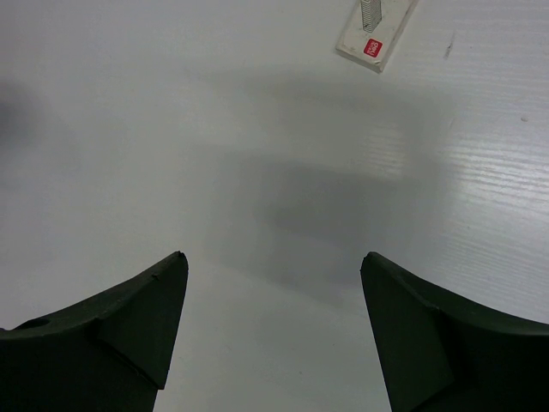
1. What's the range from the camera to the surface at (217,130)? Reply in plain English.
About 0.255 m from the camera.
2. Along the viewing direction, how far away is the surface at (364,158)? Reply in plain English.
That's 0.219 m.
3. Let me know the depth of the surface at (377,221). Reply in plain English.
0.223 m or so.
